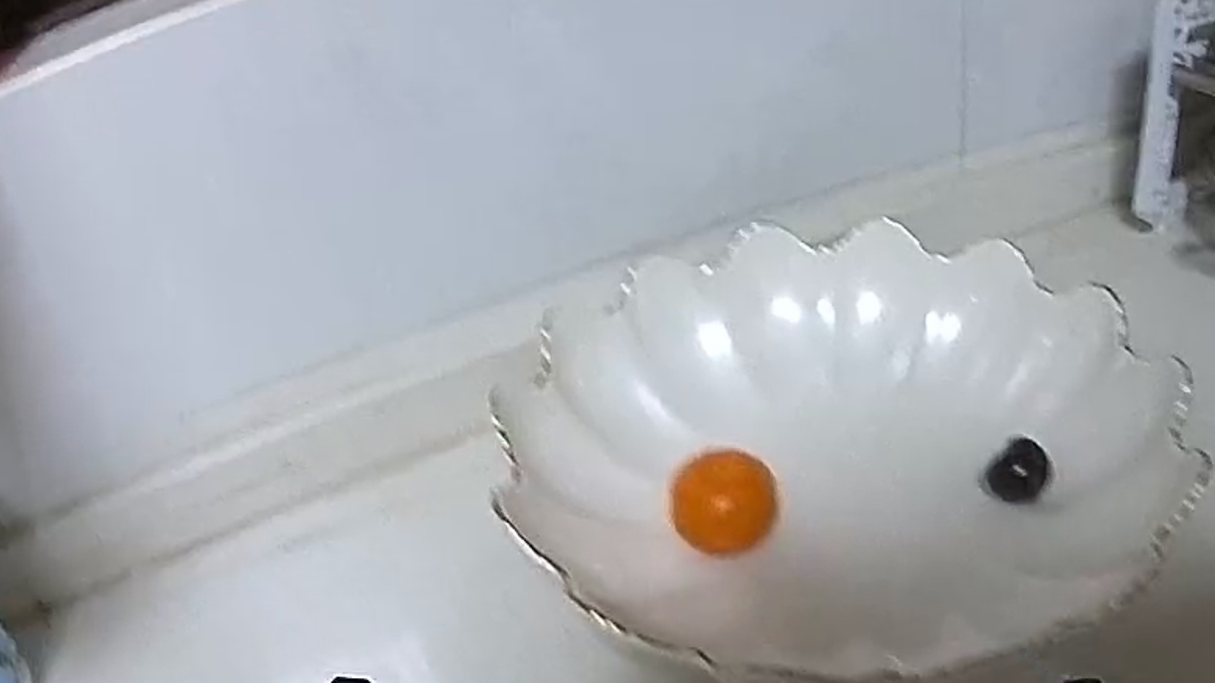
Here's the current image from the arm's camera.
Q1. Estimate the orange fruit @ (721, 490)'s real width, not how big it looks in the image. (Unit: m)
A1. 0.043

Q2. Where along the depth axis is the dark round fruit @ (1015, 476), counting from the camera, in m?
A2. 0.391

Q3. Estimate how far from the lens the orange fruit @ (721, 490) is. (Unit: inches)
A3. 15.0

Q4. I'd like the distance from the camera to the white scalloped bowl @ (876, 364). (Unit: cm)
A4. 47.3

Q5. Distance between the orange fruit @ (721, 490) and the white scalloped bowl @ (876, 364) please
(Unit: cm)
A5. 13.4

